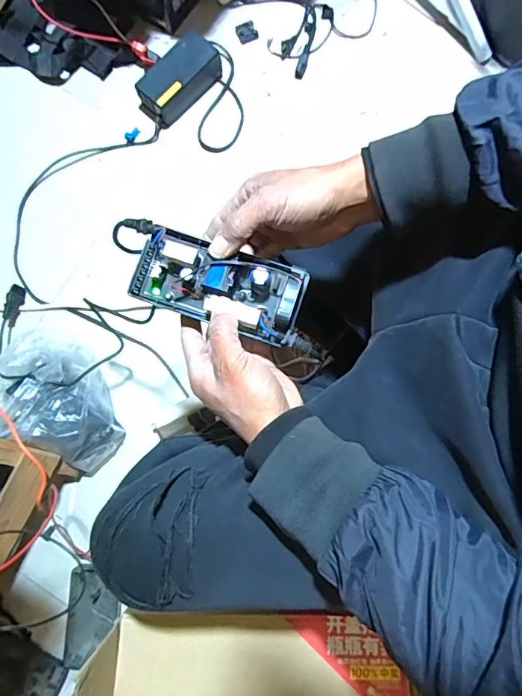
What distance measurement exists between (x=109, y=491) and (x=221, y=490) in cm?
47.7

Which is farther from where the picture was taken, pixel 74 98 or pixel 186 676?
pixel 74 98

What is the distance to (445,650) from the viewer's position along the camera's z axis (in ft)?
0.91

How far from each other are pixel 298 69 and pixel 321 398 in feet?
2.52

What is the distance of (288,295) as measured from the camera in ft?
1.29

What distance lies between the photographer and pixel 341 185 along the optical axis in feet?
1.20

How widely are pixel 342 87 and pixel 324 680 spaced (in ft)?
3.18

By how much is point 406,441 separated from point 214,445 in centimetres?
18.3

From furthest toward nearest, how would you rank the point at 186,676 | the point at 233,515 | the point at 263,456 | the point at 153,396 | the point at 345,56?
the point at 345,56
the point at 153,396
the point at 186,676
the point at 233,515
the point at 263,456

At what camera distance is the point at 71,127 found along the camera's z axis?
0.90 meters

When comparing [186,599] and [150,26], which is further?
[150,26]

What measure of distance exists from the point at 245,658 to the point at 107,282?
639mm

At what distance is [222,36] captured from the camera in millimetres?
903

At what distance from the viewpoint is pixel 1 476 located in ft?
2.55

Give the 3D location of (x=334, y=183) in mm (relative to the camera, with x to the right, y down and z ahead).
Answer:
(59, -133, 366)

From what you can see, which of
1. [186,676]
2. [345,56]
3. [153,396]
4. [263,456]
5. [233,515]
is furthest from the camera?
[345,56]

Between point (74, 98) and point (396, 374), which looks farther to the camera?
point (74, 98)

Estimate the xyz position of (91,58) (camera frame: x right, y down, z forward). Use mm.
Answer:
(-337, -574, 889)

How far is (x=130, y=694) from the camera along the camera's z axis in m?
0.48

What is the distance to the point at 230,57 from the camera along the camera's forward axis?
90.9 cm

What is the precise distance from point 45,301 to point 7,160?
0.998 feet

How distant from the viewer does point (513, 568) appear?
0.31 meters

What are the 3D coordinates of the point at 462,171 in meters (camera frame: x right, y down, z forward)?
(0.151, -0.132, 0.340)
